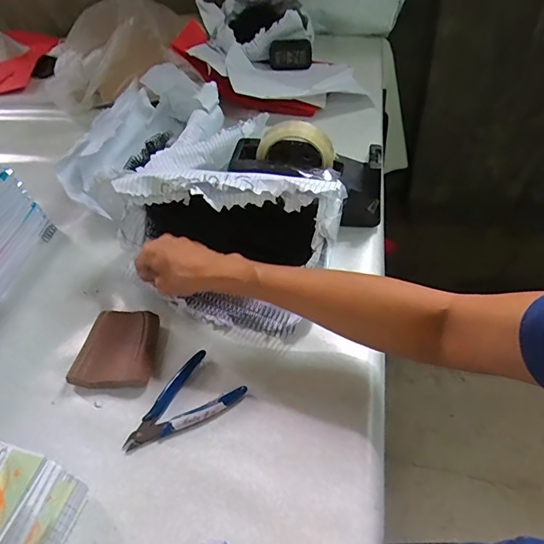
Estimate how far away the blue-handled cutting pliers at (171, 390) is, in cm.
43.4
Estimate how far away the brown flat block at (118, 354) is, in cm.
48.0
